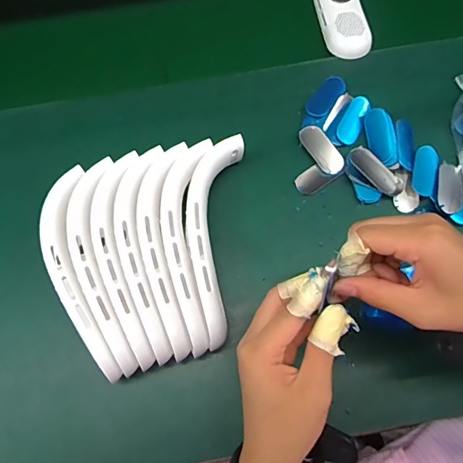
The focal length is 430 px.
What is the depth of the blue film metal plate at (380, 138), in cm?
45.6
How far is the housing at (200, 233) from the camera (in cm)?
40.8
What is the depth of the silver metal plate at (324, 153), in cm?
45.6
